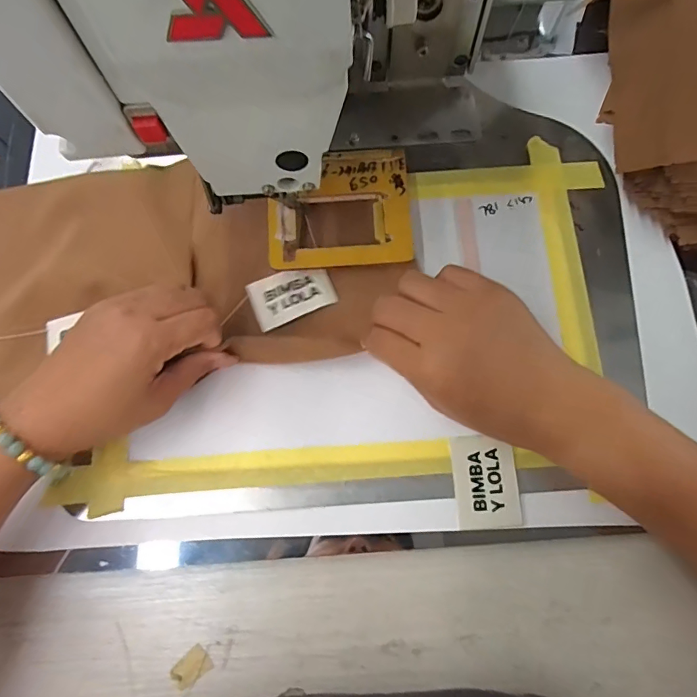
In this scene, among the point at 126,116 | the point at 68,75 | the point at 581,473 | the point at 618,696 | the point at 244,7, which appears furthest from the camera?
the point at 618,696

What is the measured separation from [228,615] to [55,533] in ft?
0.42

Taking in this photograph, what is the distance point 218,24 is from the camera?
16.9 centimetres

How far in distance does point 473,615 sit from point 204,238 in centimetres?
33.3

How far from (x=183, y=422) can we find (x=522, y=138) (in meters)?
0.35

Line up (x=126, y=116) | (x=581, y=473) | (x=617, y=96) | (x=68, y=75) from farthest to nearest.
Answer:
(x=617, y=96) → (x=581, y=473) → (x=126, y=116) → (x=68, y=75)

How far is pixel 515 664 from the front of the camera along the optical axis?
11.74 inches

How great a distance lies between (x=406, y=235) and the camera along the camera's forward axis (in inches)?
13.48

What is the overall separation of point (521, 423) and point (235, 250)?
0.802 feet

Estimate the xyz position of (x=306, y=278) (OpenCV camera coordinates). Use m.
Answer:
(-0.032, -0.053, 0.347)

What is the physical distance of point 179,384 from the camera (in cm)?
30.5

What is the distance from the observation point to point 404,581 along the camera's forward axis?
1.031 ft

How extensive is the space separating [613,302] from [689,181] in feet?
0.31

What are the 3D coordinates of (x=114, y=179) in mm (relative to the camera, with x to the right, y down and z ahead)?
(-185, -134, 367)

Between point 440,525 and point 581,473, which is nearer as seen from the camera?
point 581,473

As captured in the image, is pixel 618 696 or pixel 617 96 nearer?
pixel 618 696

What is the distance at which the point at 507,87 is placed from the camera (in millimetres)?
395

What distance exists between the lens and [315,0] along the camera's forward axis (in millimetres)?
167

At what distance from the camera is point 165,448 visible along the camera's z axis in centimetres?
32.6

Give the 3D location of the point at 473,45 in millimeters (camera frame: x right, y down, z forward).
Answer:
(92, -223, 339)

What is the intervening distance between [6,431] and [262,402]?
0.483 ft

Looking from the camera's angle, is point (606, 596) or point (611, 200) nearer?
point (606, 596)

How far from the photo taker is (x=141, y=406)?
28.7 centimetres
